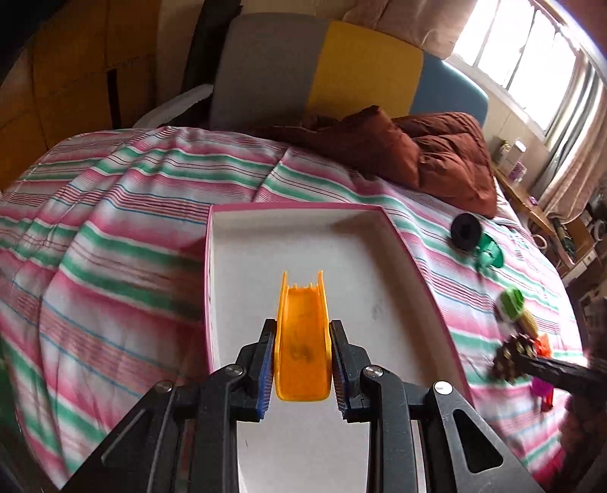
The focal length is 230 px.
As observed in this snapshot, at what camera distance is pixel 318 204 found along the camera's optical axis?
0.763ft

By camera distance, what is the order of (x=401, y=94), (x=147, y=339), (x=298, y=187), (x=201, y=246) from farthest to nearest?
1. (x=401, y=94)
2. (x=298, y=187)
3. (x=201, y=246)
4. (x=147, y=339)

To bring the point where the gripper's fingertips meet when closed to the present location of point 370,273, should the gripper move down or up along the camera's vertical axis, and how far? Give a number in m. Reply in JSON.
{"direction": "up", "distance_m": 0.027}

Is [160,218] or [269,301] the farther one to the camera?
[160,218]

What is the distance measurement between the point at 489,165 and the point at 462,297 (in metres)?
0.433

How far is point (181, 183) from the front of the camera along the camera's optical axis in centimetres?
25.9

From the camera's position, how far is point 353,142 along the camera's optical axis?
31.4 cm

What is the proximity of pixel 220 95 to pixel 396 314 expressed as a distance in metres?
0.940

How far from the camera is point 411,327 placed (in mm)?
198

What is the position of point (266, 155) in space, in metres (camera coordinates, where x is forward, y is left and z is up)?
(0.321, 0.052, 0.165)

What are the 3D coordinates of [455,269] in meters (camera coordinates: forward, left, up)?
(0.274, -0.213, -0.005)

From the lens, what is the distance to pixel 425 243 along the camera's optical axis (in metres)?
0.286

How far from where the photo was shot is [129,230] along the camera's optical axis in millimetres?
205

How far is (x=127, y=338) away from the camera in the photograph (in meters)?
0.145

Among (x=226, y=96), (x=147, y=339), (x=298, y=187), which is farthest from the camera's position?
(x=226, y=96)

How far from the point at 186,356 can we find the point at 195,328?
23 mm

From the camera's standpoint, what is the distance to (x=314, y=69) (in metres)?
0.607

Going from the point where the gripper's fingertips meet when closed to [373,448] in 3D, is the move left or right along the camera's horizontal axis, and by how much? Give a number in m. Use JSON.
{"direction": "right", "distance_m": 0.019}

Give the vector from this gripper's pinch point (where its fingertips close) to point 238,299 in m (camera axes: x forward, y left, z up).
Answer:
(0.053, 0.051, 0.007)

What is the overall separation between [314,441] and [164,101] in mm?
1475

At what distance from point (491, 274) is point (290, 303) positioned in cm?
37.6

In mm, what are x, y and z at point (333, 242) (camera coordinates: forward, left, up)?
(242, -34, 24)

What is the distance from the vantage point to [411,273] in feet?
0.698

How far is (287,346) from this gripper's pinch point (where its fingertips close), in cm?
3.1

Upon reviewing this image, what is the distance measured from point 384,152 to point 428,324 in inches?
10.20

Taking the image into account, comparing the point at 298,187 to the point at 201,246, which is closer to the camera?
the point at 201,246

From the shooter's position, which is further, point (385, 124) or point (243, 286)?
point (385, 124)
